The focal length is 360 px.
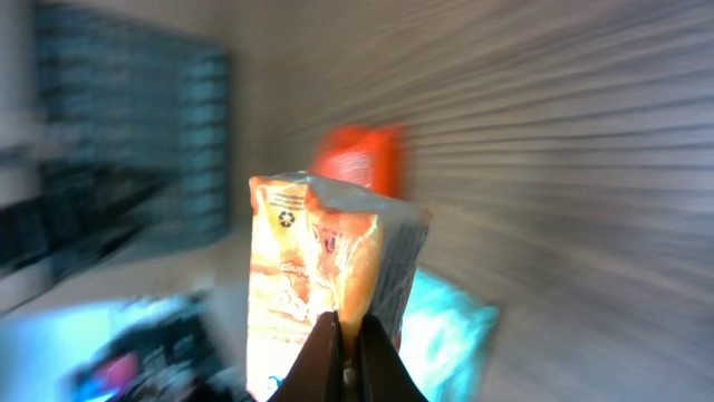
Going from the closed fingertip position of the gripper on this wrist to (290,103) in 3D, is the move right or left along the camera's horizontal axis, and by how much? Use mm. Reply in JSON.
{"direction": "left", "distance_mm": 75}

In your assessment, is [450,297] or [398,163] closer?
[450,297]

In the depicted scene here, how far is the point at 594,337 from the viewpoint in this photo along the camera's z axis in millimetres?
161

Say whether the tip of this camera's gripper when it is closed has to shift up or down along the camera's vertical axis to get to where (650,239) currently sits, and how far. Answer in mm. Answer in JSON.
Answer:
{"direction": "up", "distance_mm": 19}

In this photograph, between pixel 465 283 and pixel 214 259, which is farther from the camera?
pixel 214 259

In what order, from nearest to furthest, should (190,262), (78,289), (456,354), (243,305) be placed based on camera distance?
(456,354) < (243,305) < (78,289) < (190,262)

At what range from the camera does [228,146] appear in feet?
2.076

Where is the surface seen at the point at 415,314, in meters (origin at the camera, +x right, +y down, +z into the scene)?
(0.040, 0.075, 0.237)

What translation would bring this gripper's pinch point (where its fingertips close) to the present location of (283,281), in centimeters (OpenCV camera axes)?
(-2.1, -0.9, 1.7)

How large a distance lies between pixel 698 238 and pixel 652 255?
0.052 ft

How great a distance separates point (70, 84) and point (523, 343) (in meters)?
0.610

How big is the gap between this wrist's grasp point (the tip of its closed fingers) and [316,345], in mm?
24

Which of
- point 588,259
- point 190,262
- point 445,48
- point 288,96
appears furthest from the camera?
point 190,262

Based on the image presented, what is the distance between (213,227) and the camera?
62.1 centimetres

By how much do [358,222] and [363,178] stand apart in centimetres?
16.6

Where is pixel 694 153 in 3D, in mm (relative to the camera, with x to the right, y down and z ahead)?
(125, -17, 131)

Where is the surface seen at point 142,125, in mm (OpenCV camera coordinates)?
(-318, -111, 539)

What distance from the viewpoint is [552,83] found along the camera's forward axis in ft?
0.567

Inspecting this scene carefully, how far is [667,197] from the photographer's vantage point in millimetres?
138

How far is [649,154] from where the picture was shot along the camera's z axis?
0.465 feet

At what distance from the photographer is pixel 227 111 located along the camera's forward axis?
62.2 centimetres

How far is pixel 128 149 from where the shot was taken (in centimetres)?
53.2

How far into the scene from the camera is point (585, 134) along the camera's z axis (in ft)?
0.530

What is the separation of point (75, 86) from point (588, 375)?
2.087 feet

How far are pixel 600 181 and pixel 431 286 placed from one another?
12.0 centimetres

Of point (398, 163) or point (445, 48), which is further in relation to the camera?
point (398, 163)

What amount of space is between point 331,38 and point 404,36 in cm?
11.1
